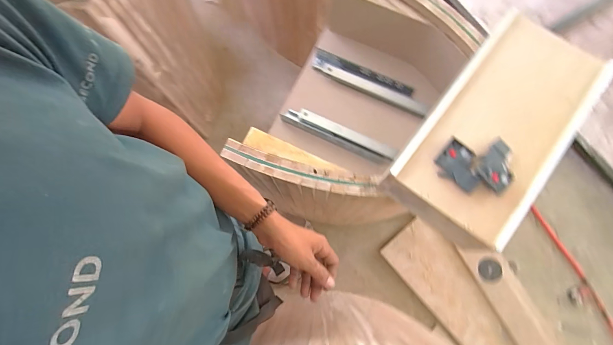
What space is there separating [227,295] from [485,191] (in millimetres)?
424

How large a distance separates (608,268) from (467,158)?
1.675 meters

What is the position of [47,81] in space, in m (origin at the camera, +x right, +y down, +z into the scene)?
(-0.161, -0.057, 0.189)

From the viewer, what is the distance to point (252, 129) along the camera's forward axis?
2.254 ft

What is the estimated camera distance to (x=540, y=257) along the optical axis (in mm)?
1459

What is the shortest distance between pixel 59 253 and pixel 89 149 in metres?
0.065

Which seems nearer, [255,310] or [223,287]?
[223,287]

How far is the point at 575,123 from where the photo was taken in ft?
1.672

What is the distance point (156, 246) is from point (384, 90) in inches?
29.88

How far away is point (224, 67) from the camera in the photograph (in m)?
1.920

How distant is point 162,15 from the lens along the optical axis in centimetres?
110.2

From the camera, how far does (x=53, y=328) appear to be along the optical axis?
17.2cm

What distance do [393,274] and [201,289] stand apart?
1296 mm

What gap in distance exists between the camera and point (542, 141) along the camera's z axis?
1.663 feet

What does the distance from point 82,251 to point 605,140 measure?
2247 millimetres

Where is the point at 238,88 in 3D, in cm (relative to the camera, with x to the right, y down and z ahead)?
(-43.2, -53.0, 193.3)

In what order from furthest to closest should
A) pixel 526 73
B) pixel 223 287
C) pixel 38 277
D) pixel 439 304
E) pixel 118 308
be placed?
pixel 439 304 > pixel 526 73 > pixel 223 287 > pixel 118 308 > pixel 38 277

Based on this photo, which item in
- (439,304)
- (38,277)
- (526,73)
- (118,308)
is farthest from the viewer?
(439,304)

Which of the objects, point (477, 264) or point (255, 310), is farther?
point (477, 264)

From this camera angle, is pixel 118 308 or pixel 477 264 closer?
pixel 118 308

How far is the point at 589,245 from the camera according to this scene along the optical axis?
1.541 m

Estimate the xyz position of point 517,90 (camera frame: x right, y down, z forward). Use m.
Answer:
(0.368, -0.142, 0.532)

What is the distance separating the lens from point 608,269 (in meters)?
1.513
